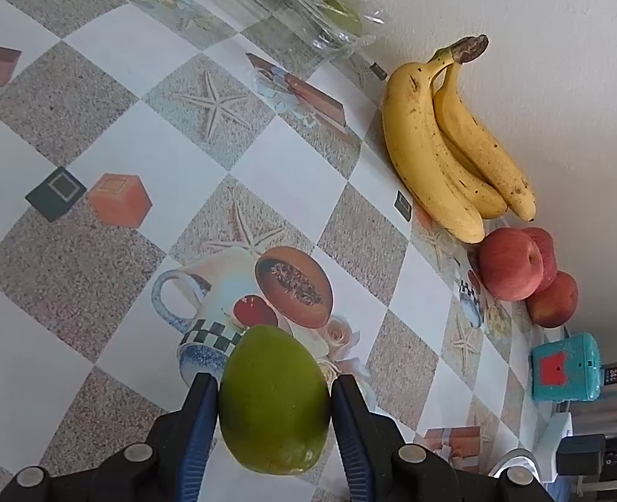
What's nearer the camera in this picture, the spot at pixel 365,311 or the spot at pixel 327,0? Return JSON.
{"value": "spot at pixel 365,311"}

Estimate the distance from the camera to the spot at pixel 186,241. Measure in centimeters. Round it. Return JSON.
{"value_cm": 18}

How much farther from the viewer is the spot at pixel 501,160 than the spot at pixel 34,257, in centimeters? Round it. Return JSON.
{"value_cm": 20}

